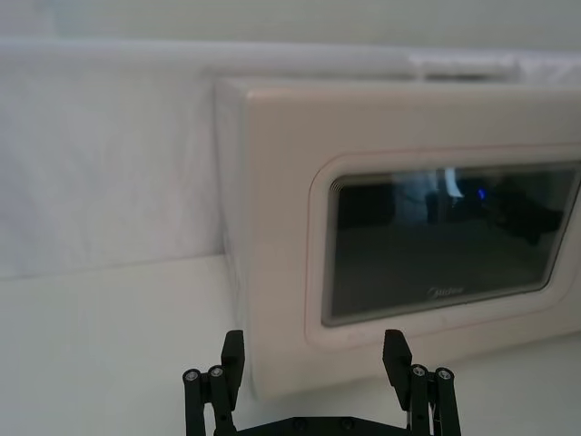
- estimated depth of the surface at [364, 42]: 60.1cm.
- the surface at [133, 244] z-depth: 50.5cm.
- the surface at [474, 61] distance from the surface at [133, 244]: 57.4cm.
- range to the surface at [339, 379]: 30.9cm.
- the surface at [99, 173] depth estimate: 45.4cm.
- depth reading for the surface at [46, 145]: 42.3cm.
- dist the surface at [364, 42] to the surface at [99, 173]: 46.1cm.
- the surface at [474, 61] observed depth: 54.6cm.
